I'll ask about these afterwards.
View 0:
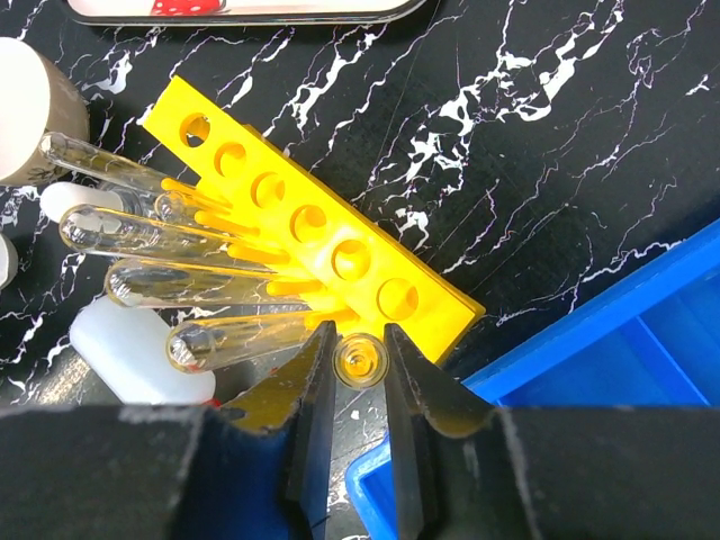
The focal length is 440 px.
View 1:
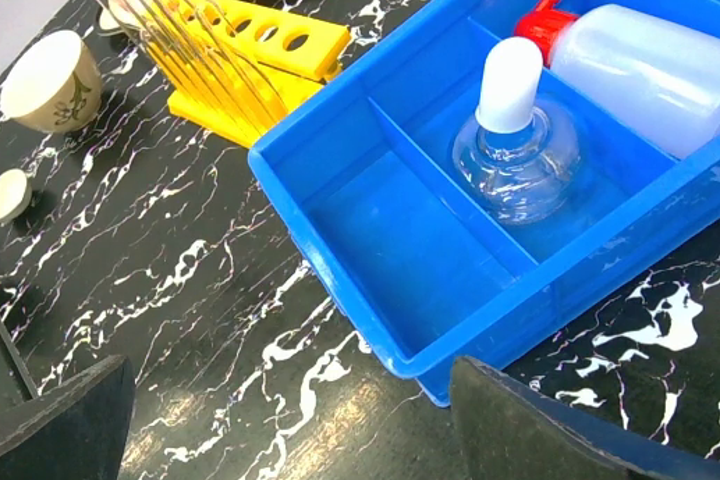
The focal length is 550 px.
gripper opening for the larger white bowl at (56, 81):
112 mm
